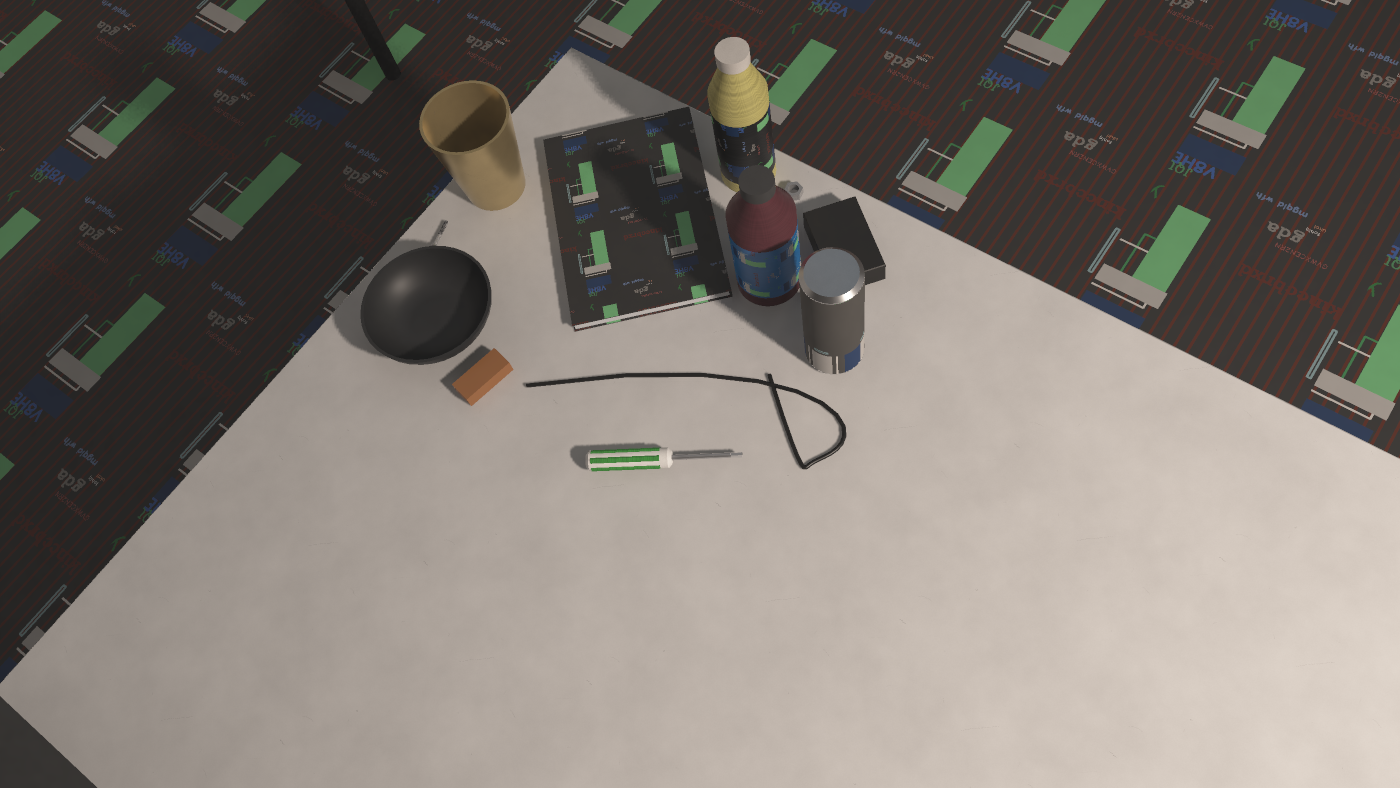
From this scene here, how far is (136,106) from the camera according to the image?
2.118m

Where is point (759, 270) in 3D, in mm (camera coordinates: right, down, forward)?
(52, -108, 1036)

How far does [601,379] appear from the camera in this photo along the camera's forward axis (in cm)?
107.7

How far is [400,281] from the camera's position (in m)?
1.132

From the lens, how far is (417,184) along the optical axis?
6.447ft

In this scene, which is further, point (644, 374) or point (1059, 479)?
point (644, 374)

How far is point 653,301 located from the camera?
109.5 centimetres

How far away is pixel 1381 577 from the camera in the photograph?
36.25 inches

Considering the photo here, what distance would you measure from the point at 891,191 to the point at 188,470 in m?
1.158

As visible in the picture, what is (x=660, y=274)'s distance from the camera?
1.107 meters

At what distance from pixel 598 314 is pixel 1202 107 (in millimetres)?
1213

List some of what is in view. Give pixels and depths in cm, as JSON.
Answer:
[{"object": "block", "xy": [482, 376], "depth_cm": 107.9}]

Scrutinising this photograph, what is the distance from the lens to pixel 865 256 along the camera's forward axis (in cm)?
107.3

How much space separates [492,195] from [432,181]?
866mm

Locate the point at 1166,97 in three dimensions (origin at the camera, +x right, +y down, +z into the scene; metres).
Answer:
(0.735, -0.467, 1.860)

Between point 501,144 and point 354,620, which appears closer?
point 354,620

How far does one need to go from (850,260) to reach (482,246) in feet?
1.307

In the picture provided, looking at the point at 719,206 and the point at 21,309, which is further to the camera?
the point at 21,309
